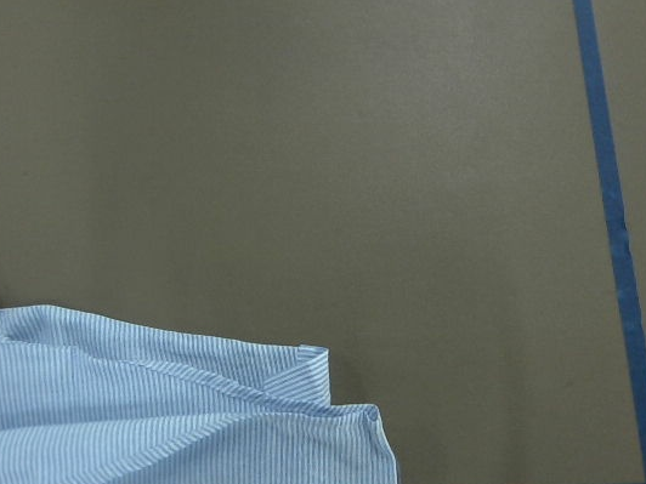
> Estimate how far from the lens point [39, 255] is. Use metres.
0.313
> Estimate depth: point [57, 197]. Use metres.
0.319
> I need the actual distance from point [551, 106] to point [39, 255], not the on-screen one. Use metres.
0.294
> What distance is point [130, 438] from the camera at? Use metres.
0.284
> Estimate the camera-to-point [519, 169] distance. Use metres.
0.300
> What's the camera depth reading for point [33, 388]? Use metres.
0.294
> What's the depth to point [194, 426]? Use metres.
0.278
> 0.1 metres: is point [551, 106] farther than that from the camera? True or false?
True
